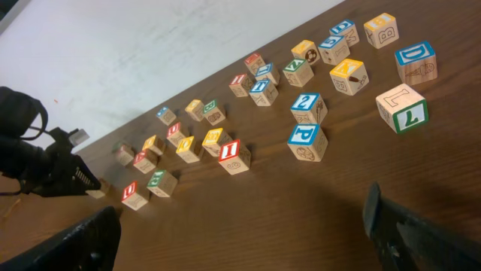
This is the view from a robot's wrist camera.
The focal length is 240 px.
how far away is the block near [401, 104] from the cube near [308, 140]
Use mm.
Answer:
91
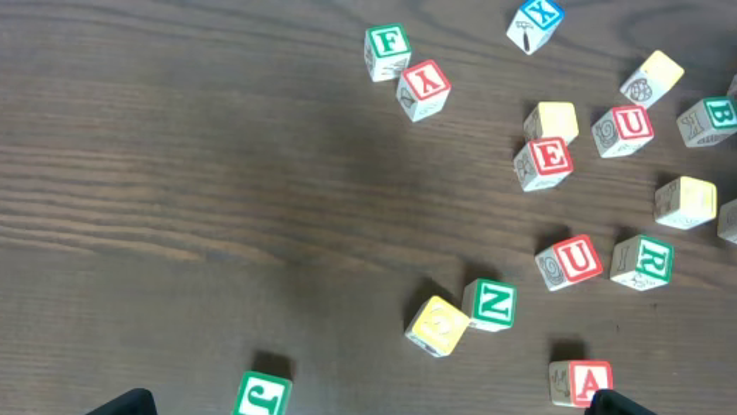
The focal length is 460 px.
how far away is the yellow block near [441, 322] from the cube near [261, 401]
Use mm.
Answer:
126
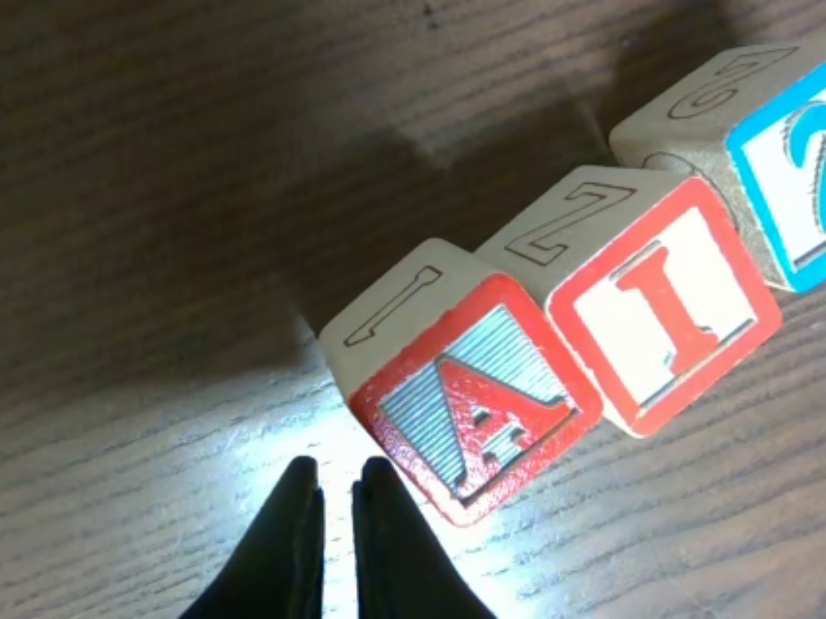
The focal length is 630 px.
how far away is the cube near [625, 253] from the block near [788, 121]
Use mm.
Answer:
31
